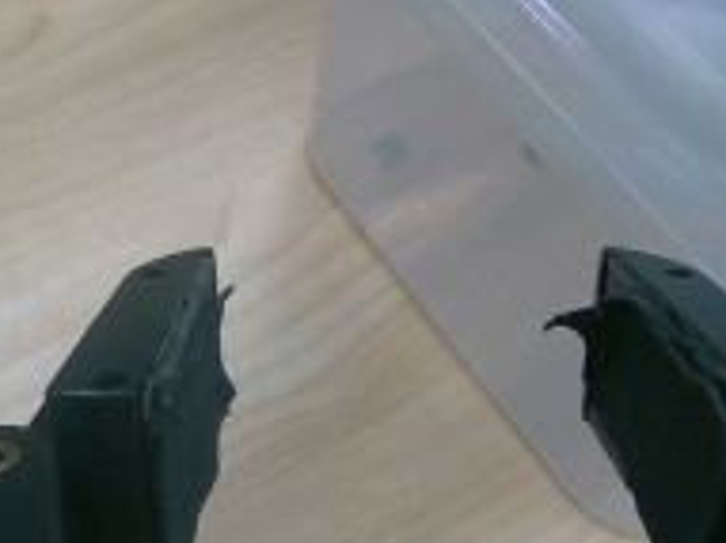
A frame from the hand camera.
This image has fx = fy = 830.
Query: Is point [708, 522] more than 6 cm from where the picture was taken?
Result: yes
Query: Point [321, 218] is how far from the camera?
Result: Along the camera's viewing axis, point [321, 218] is 26.3 cm out.
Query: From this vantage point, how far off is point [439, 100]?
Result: Point [439, 100] has a depth from the camera of 20.2 cm.
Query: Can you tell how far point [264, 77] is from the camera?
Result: The estimated depth of point [264, 77] from the camera is 28.9 cm.
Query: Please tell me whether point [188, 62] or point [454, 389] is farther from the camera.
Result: Of the pair point [188, 62] and point [454, 389], the one farther out is point [188, 62].
